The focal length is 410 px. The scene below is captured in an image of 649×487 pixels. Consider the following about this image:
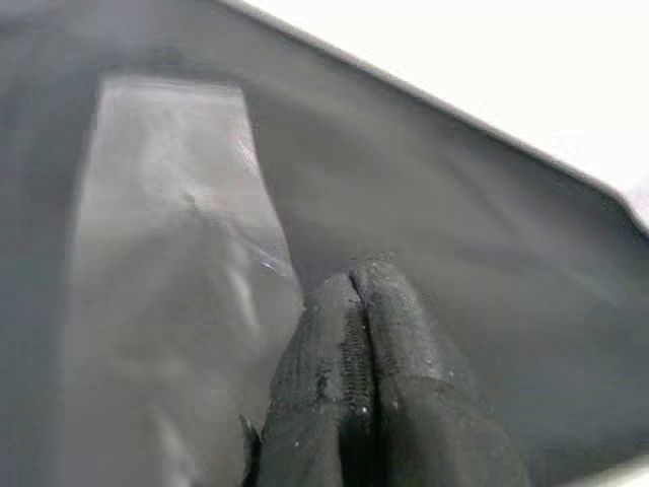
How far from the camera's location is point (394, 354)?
0.07m

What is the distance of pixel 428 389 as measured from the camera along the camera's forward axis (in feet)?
0.20

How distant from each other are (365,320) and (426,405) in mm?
18

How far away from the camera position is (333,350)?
2.54 inches

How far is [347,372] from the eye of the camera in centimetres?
6.1

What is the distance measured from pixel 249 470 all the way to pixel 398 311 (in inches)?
1.32

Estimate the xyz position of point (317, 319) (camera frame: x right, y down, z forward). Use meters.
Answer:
(-0.002, 0.013, 0.073)

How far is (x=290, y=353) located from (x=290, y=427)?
15 millimetres

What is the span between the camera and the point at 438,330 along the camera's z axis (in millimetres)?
73

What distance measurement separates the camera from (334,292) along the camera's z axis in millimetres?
80

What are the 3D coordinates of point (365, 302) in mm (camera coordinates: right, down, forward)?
(7, 11, 76)

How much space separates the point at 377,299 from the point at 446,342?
0.01 m

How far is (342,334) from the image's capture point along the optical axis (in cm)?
6.8

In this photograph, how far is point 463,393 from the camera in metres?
0.06

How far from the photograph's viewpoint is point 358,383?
6.1 centimetres

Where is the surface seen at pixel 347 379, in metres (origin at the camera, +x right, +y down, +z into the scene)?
(0.003, 0.020, 0.061)
